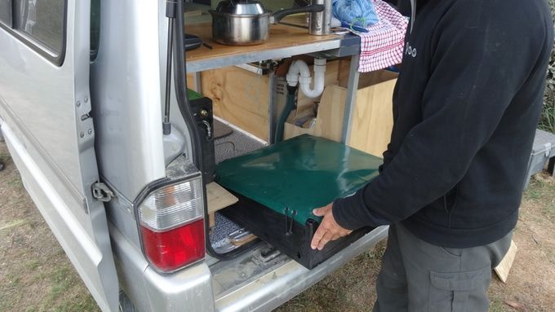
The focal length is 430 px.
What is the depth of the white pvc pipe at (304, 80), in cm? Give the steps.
Edges: (285, 78), (324, 78)
True size ≈ 20.4 cm
Apparent size = 324 - 285 = 39 px
Distance = focal length × true size / apparent size = 430 × 20.4 / 39 = 224.9 cm
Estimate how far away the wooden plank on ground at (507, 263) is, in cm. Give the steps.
Edges: (514, 241), (498, 278)
True size ≈ 22.9 cm
Apparent size = √((514 - 498)² + (278 - 241)²) = 40 px
Distance = focal length × true size / apparent size = 430 × 22.9 / 40 = 246.2 cm
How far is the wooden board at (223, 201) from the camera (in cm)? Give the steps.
Edges: (212, 181), (212, 226)
True size ≈ 17.8 cm
Apparent size = 226 - 181 = 45 px
Distance = focal length × true size / apparent size = 430 × 17.8 / 45 = 170.1 cm
